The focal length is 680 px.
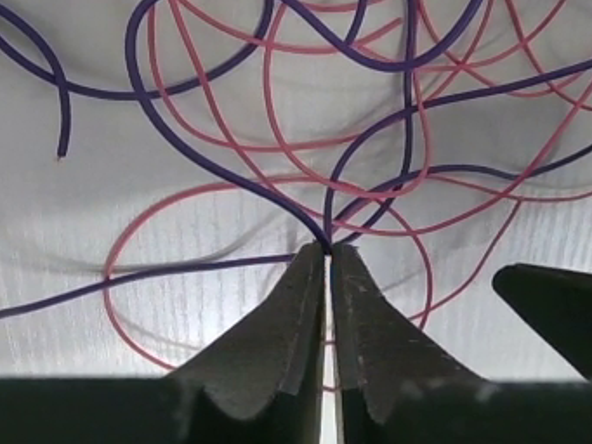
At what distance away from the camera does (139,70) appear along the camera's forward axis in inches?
5.97

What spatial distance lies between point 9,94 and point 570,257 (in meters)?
0.175

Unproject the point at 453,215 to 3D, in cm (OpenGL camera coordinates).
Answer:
(4.5, 0.1, -19.9)

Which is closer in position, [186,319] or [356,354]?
[356,354]

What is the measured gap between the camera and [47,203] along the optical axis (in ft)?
0.531

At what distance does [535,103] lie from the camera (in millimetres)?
187

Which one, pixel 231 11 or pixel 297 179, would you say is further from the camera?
pixel 297 179

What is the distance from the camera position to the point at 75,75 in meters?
0.148

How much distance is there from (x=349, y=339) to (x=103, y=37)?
9.1cm

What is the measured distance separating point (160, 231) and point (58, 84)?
45mm

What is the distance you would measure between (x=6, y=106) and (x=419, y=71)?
0.098 metres

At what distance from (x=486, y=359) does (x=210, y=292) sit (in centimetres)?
10.6

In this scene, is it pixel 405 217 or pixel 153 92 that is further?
pixel 405 217

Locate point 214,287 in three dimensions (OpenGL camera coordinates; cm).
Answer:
(-2.3, -1.8, -18.8)

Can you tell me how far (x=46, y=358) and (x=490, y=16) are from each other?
0.147m

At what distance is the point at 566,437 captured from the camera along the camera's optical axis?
3.2 cm

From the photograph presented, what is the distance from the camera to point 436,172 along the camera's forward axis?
19.0 centimetres

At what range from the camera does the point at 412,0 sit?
16.2cm

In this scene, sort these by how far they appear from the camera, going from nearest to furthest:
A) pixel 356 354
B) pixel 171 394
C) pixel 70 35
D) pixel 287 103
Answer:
pixel 171 394
pixel 356 354
pixel 70 35
pixel 287 103

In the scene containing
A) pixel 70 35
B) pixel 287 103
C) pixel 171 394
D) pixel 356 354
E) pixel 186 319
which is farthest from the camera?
pixel 186 319

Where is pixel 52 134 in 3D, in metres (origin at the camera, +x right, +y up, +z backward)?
(-0.055, 0.020, -0.154)

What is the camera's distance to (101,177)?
0.533ft

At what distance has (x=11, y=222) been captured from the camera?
0.162 meters
